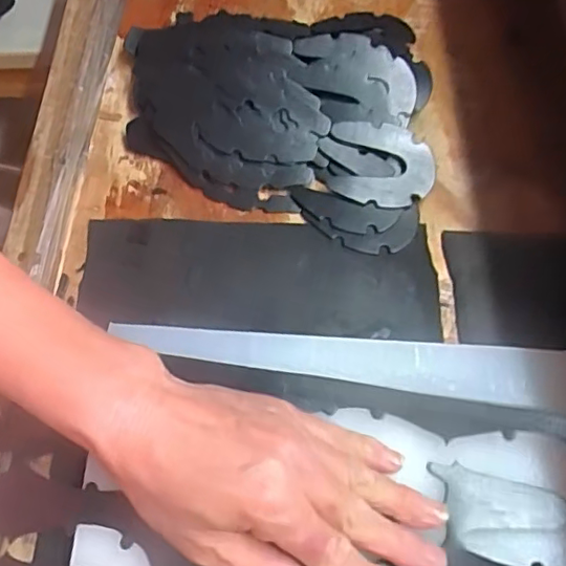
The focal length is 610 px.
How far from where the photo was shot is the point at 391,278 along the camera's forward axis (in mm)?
420

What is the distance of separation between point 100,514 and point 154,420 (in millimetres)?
71

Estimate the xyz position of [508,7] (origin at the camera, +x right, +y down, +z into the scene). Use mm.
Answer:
(190, -233, 529)

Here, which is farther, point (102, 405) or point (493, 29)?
point (493, 29)

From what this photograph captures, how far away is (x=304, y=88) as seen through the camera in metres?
0.456

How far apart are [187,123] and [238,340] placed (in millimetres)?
176

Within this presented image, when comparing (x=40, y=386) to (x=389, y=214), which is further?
(x=389, y=214)

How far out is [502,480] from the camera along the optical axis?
341 mm

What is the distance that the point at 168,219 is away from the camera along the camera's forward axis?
432 mm

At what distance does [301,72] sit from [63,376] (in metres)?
0.292

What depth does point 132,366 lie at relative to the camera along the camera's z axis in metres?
0.310

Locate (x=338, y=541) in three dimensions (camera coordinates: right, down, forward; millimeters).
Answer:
(25, 122, 298)

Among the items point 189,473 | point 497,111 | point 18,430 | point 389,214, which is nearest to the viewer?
point 189,473

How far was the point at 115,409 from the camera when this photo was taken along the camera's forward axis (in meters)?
0.293

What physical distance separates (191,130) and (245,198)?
0.065m

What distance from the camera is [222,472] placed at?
284mm

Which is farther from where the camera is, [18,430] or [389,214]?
[389,214]

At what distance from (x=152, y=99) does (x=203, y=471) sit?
29.0 centimetres

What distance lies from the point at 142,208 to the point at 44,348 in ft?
0.562

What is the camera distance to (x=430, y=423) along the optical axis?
13.80 inches

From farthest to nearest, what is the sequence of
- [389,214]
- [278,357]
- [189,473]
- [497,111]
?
[497,111] > [389,214] > [278,357] > [189,473]

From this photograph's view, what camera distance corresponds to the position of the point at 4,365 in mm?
289

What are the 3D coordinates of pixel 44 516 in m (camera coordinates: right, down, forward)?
(-0.127, 0.124, 0.320)
